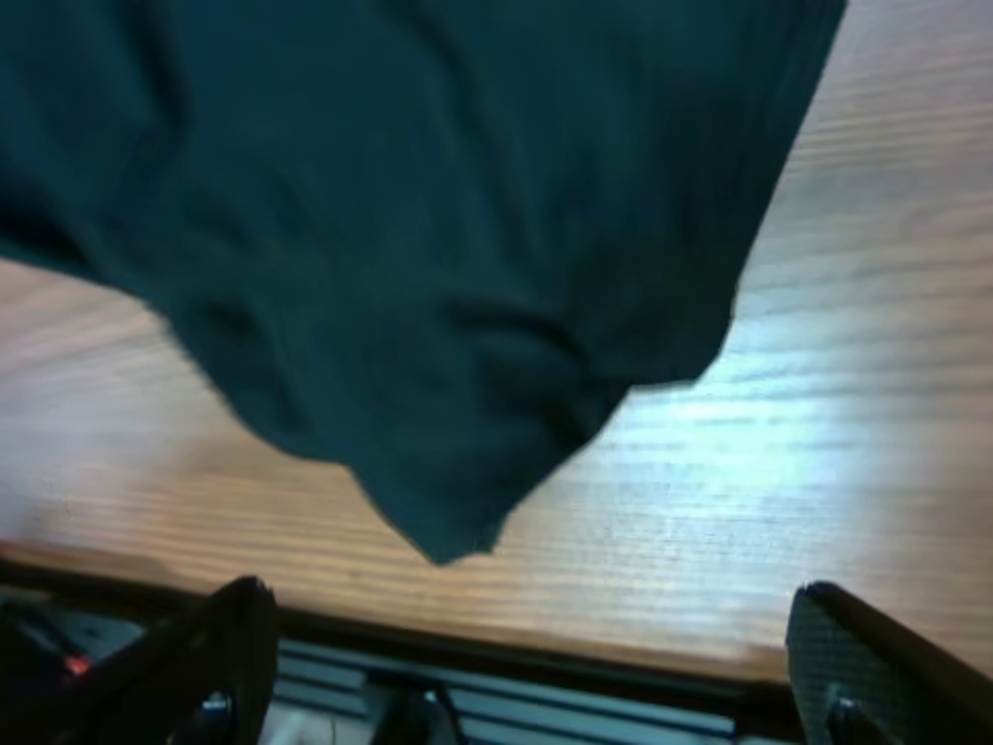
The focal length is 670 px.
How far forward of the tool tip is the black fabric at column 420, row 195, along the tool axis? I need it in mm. 152
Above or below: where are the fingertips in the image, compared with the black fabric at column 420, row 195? below
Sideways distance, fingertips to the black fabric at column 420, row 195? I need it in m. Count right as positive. -0.037
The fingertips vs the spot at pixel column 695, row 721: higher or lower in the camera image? higher
